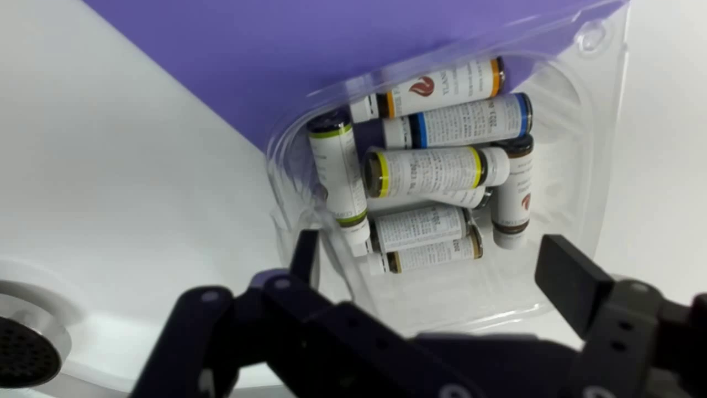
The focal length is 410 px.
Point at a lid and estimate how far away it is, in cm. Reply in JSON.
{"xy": [497, 156], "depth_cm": 22.2}
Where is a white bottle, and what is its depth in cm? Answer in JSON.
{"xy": [448, 87], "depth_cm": 21.4}
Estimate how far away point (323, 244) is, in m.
0.286
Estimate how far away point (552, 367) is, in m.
0.088
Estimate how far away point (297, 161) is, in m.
0.252
